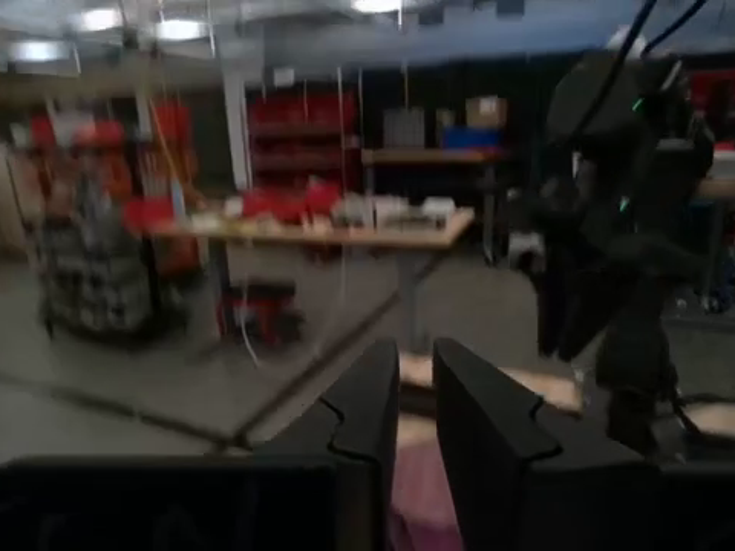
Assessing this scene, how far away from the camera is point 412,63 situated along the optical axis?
509.7 cm

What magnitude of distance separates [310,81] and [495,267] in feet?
9.06

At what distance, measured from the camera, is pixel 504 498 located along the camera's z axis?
0.214 ft

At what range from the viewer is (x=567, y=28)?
4.77 m

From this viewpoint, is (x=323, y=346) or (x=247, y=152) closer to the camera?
(x=323, y=346)

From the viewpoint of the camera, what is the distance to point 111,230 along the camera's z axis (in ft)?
9.92

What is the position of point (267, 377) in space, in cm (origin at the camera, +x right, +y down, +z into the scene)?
(-57.0, 58.1, 283.3)

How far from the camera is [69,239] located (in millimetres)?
3199

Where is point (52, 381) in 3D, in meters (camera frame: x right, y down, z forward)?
(-1.829, 0.620, 2.895)

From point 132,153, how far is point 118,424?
158.6cm

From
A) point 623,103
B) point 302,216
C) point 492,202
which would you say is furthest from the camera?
point 492,202

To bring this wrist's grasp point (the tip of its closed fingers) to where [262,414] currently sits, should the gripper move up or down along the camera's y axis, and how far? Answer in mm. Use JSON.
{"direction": "down", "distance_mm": 668}

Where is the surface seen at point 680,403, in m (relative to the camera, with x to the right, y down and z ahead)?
(0.421, 0.172, 0.650)

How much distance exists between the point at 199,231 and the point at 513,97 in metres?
3.42

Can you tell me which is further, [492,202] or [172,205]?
[492,202]

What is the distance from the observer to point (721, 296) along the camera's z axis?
10.159 feet

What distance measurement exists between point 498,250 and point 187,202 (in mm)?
3015

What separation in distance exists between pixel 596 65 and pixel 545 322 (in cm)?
21.3

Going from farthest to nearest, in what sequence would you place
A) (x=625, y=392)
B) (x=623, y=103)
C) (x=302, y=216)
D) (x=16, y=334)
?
(x=16, y=334)
(x=302, y=216)
(x=625, y=392)
(x=623, y=103)

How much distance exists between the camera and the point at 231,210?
3122mm

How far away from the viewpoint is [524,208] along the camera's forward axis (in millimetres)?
427

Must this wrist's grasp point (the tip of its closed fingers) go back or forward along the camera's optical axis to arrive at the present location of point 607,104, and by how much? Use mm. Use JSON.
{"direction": "forward", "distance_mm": 255}

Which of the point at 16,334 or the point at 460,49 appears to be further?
the point at 460,49

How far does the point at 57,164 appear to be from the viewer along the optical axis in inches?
123.84

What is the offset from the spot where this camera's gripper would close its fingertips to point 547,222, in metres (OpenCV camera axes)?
(0.139, -0.065, 0.306)

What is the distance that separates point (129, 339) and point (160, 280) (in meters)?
0.43

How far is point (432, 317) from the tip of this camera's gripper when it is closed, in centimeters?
342.1
